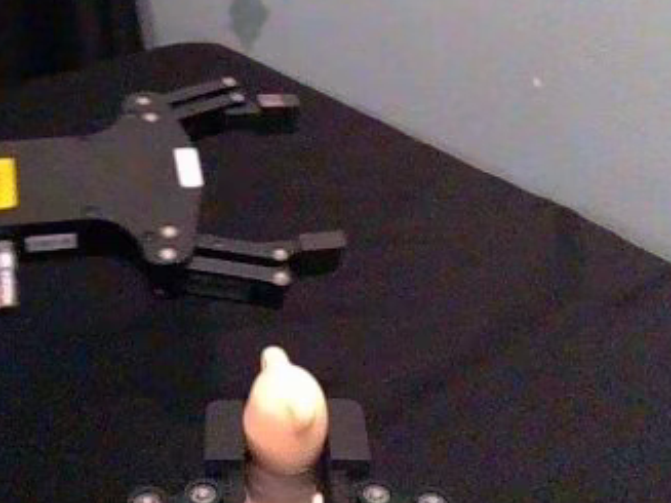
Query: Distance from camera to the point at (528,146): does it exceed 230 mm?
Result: Yes
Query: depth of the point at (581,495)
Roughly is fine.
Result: ~352 mm
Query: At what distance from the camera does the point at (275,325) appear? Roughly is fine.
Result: ~440 mm
